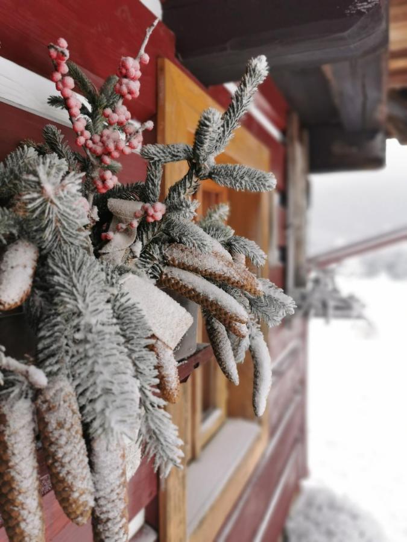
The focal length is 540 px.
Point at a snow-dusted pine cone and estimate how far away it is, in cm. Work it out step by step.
Position in the image: (65, 449)
Edges: (52, 379), (81, 524)
Size in the image = sqrt((81 - 52)**2 + (524 - 379)**2) = 148 px
Actual size ~ 10.8 cm
Distance from the camera = focal length * actual size / size in the image = 540 * 10.8 / 148 = 39.4 cm
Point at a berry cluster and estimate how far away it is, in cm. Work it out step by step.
Position in the image: (115, 117)
Edges: (63, 38), (149, 220)
Size in the image = sqrt((149 - 63)**2 + (220 - 38)**2) = 201 px
Actual size ~ 19.3 cm
Distance from the camera = focal length * actual size / size in the image = 540 * 19.3 / 201 = 51.9 cm
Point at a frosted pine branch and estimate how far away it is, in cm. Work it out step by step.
Position in the image: (148, 382)
Edges: (107, 266), (166, 474)
Size in the image = sqrt((166 - 107)**2 + (474 - 266)**2) = 216 px
Actual size ~ 18.1 cm
Distance from the camera = focal length * actual size / size in the image = 540 * 18.1 / 216 = 45.2 cm
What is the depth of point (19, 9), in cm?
61.7
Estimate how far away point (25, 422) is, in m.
0.401
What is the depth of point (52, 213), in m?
0.412
